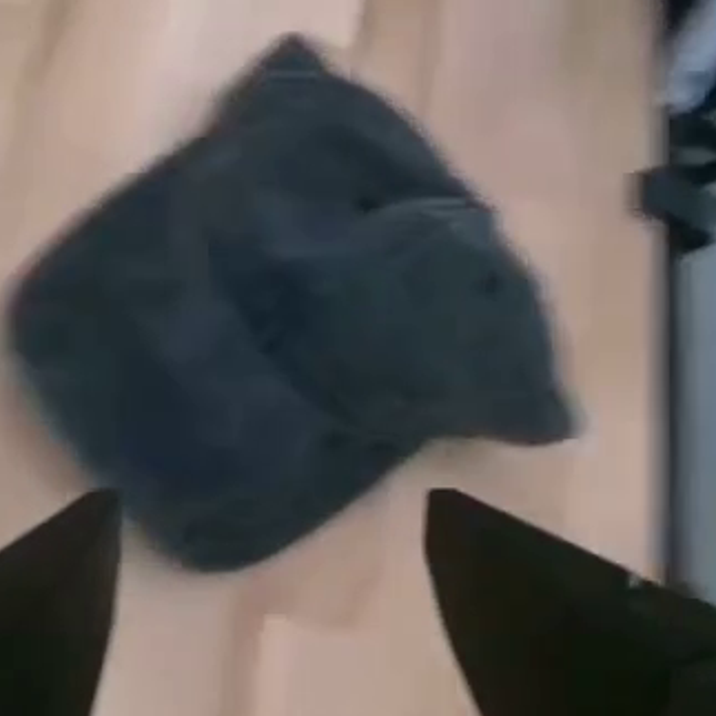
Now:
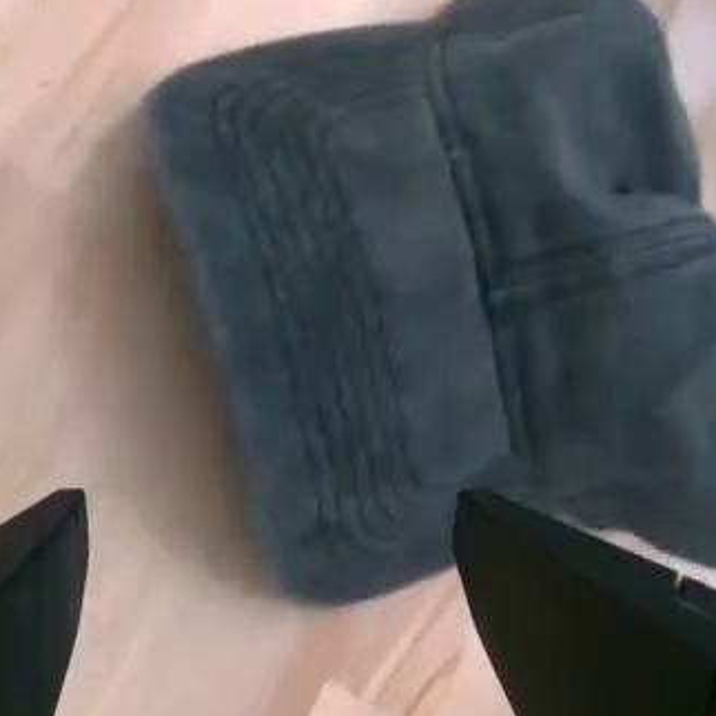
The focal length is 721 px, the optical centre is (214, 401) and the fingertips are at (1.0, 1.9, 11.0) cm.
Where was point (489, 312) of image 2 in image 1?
[262, 348]
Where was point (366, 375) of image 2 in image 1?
[186, 425]
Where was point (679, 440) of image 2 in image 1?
[435, 382]
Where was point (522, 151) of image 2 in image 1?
[248, 239]
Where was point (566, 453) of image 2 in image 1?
[364, 415]
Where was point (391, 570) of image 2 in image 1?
[282, 530]
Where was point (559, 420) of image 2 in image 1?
[346, 396]
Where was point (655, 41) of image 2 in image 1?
[352, 99]
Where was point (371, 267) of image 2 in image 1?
[167, 356]
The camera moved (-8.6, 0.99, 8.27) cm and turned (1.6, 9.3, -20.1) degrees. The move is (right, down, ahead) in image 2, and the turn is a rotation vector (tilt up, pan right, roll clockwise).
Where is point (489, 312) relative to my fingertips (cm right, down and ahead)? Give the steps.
Same point in image 1: (262, 348)
Lens distortion: small
Corrected for the turn = (262, 348) rotated by (-1.6, -9.3, 20.1) degrees = (159, 367)
Parallax in x = 159 - 489 = -330 px
Pixels from centre = 159 - 214 = -55 px
Depth = (focal length * move right - pixels from centre * move ahead) / parallax = (721 * (-8.6) - (-55) * 8.27) / (-330) = (-6200.6 - (-454.85)) / (-330) = -5745.75 / (-330) = 17.4 cm
Right of the camera = (x - centre x) * depth / focal length = (489 - 214) * 17.4 / 721 = 6.6 cm
Down from the camera = (y - centre y) * depth / focal length = (312 - 401) * 17.4 / 721 = -2.1 cm
From the fingertips = (right, down, depth) - fingertips = (6.6, -2.1, 17.4) - (1.0, 1.9, 11.0) = (5.6, -4.0, 6.4) cm
Between the fingers? no
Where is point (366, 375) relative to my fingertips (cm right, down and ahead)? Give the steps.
Same point in image 1: (186, 425)
Lens distortion: small
Corrected for the turn = (186, 425) rotated by (-1.6, -9.3, 20.1) degrees = (59, 414)
Parallax in x = 59 - 366 = -307 px
Pixels from centre = 59 - 214 = -155 px
Depth = (focal length * move right - pixels from centre * move ahead) / parallax = (721 * (-8.6) - (-155) * 8.27) / (-307) = (-6200.6 - (-1281.85)) / (-307) = -4918.75 / (-307) = 16.0 cm
Right of the camera = (x - centre x) * depth / focal length = (366 - 214) * 16.0 / 721 = 3.4 cm
Down from the camera = (y - centre y) * depth / focal length = (375 - 401) * 16.0 / 721 = -0.6 cm
From the fingertips = (right, down, depth) - fingertips = (3.4, -0.6, 16.0) - (1.0, 1.9, 11.0) = (2.4, -2.5, 5.0) cm
Between the fingers? no
